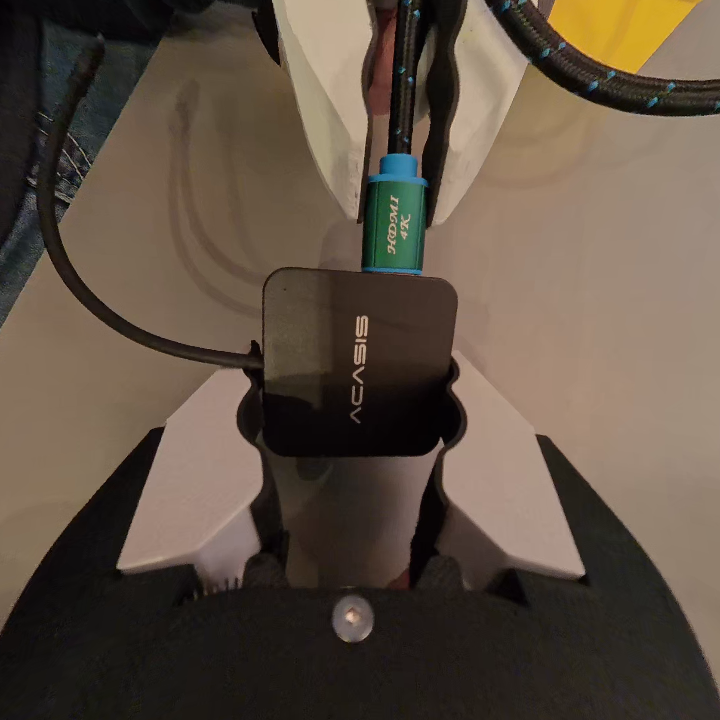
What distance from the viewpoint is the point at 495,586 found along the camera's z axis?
63 millimetres

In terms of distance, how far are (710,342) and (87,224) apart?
0.348m

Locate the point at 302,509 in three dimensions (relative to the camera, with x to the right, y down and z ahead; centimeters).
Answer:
(-2.5, 6.5, 14.7)

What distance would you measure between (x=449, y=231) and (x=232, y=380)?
6.31 inches

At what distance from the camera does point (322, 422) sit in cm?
11.3

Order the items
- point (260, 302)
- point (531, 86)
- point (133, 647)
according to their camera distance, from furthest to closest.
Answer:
point (531, 86) → point (260, 302) → point (133, 647)

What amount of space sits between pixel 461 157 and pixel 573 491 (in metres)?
0.093

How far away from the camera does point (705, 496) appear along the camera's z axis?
0.557ft

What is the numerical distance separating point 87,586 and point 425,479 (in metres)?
0.129

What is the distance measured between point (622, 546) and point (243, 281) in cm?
17.8

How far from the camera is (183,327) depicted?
0.169 metres

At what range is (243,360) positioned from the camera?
0.111 metres

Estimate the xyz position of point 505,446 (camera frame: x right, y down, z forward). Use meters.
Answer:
(0.035, 0.021, 0.084)

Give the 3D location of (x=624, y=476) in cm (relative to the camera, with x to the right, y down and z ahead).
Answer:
(12.8, 5.7, 16.9)

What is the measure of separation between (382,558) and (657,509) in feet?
0.442

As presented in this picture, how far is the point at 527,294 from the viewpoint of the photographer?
20.0 centimetres

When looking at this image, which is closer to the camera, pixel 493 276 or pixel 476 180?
pixel 493 276

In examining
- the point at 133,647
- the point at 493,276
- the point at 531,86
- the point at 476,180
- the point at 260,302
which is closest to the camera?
the point at 133,647

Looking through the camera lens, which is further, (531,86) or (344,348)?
(531,86)

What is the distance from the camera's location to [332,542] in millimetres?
143

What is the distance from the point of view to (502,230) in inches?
8.44

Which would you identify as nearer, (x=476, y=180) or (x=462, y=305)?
(x=462, y=305)

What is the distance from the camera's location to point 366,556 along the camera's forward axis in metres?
0.143
